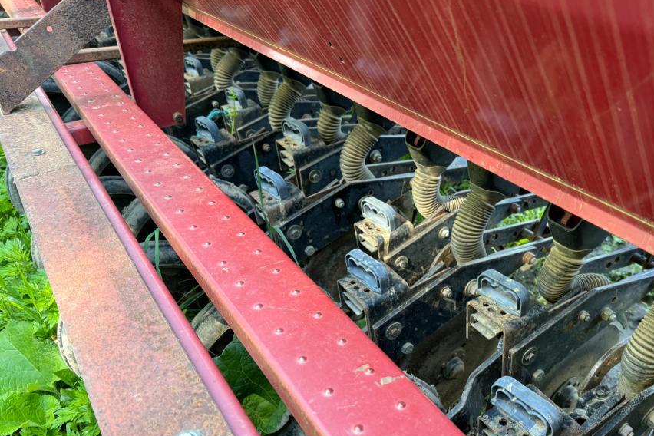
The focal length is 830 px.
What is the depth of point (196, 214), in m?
1.099
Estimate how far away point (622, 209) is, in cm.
79.9
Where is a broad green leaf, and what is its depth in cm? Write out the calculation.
Pixel: (252, 388)
Endpoints: (226, 345), (279, 429)
Apparent size = sqrt((279 - 226)^2 + (429 - 345)^2) = 99 px
Actual size: about 15.0 cm
Distance from the camera = focal length * actual size / apparent size = 830 * 15.0 / 99 = 125.8 cm
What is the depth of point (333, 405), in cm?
84.0
